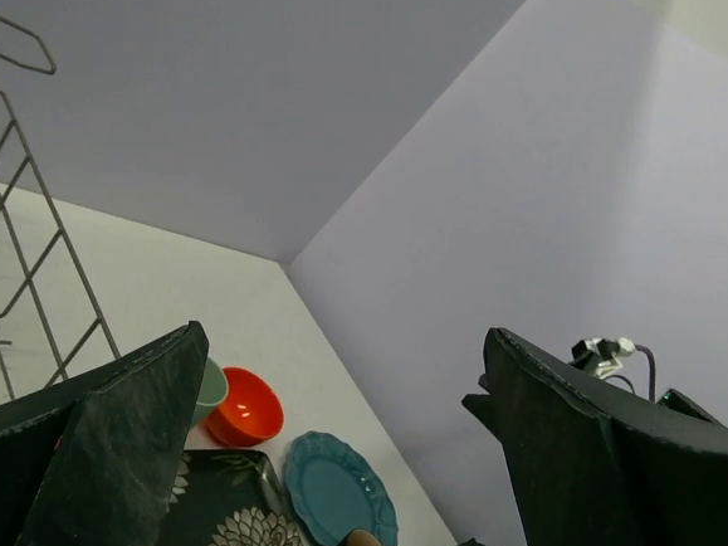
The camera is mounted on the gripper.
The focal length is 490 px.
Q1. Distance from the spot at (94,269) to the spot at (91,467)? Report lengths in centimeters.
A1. About 69.6 centimeters.

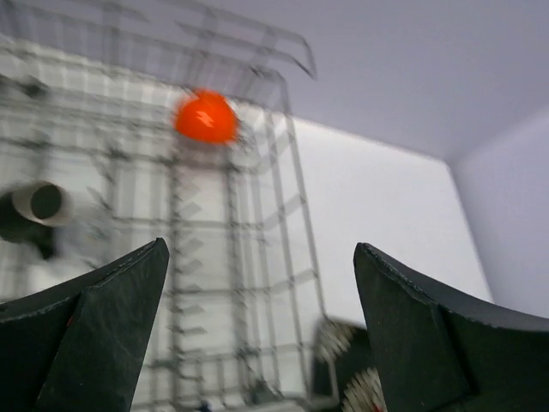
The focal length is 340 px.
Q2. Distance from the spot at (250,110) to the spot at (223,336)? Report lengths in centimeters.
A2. About 46.1 centimeters.

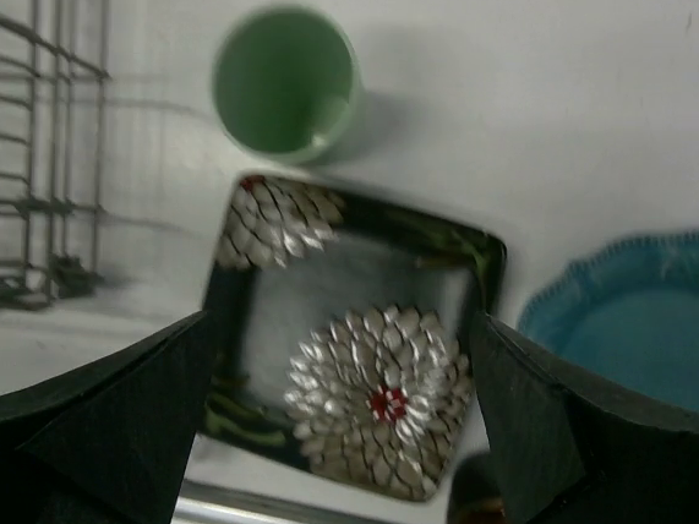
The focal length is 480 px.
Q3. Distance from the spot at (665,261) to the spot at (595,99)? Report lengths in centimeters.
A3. About 11.5 centimeters.

